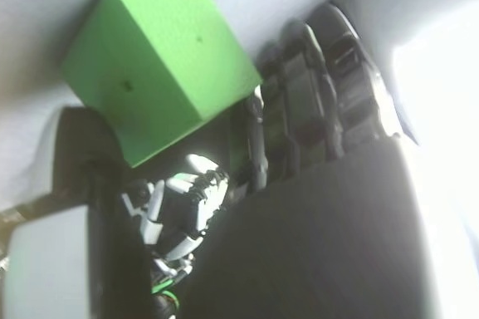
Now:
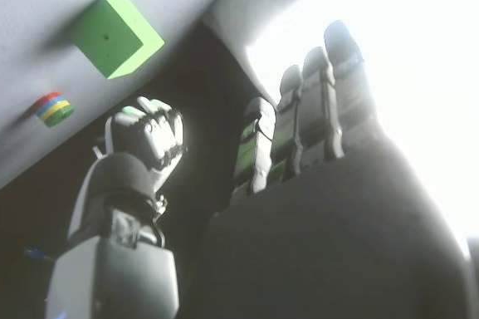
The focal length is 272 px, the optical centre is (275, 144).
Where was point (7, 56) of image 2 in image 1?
out of view
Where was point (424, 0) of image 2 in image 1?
out of view
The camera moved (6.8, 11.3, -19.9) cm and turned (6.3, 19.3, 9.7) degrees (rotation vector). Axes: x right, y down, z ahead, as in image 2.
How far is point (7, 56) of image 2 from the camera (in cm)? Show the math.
In image 1: out of view, so can't triangulate
Depth by eye: about 26.3 cm
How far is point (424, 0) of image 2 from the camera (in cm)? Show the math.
In image 1: out of view, so can't triangulate
Depth by eye: about 44.1 cm
